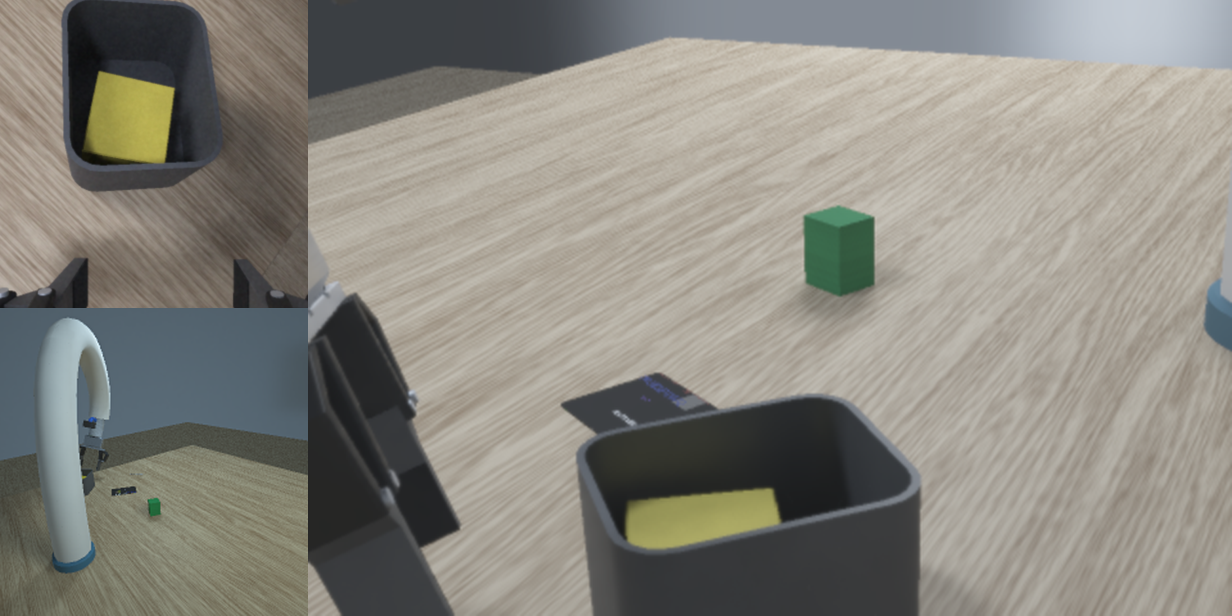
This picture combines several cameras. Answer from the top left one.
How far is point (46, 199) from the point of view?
19.8cm

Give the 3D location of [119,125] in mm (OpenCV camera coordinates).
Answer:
(-19, -16, 178)

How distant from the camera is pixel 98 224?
7.88 inches

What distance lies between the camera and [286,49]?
10.45 inches

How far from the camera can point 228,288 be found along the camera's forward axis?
206mm

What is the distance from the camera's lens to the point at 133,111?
0.181 metres

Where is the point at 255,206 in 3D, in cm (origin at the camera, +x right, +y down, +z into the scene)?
(7.1, 3.6, 22.4)

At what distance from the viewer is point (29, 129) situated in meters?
0.207

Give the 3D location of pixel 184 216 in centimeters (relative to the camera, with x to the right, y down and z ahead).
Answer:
(2.0, 4.1, 21.2)

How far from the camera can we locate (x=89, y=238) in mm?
197

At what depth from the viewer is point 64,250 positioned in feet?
0.632

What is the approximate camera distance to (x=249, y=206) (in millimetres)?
223
